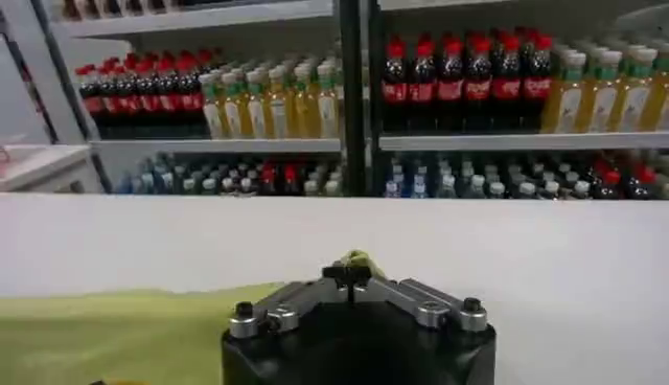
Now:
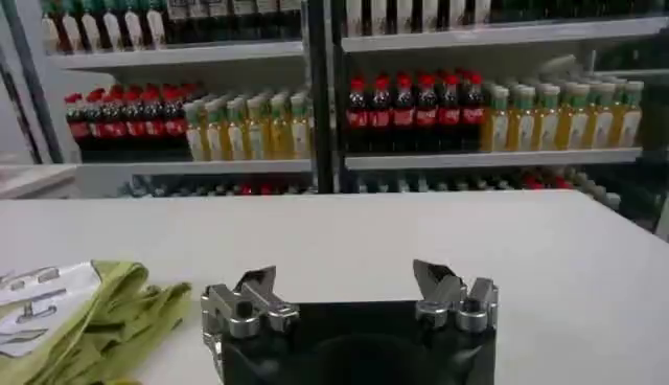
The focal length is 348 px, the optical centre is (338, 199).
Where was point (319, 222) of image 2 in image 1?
[346, 241]
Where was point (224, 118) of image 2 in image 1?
[243, 91]
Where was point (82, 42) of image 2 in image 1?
[89, 6]
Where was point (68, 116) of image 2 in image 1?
[81, 89]
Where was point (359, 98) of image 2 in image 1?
[397, 67]
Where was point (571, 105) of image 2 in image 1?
[666, 73]
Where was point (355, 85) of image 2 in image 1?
[393, 51]
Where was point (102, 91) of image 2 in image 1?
[117, 61]
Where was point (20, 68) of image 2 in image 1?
[41, 35]
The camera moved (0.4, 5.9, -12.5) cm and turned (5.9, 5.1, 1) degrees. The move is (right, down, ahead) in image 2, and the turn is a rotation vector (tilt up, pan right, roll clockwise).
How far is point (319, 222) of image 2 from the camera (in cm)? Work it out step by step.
Same point in image 1: (346, 241)
Lens distortion: small
Without the rotation = (346, 241) rotated by (-5.9, -5.1, -1) degrees = (316, 278)
Disparity in y = 278 - 222 = 56 px
Pixels from centre = 278 - 199 = 79 px
Depth = (focal length × move down - pixels from centre × move ahead) / disparity = (348 × 5.9 - 79 × (-12.5)) / 56 = (2053.2 - (-987.5)) / 56 = 3040.7 / 56 = 54.3 cm
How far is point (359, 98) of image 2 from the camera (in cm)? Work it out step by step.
Same point in image 1: (397, 67)
Lens distortion: small
Without the rotation = (397, 67) rotated by (-5.9, -5.1, -1) degrees = (362, 107)
Disparity in y = 107 - 98 = 9 px, too small to triangulate
Depth by eye ≈ 107.4 cm
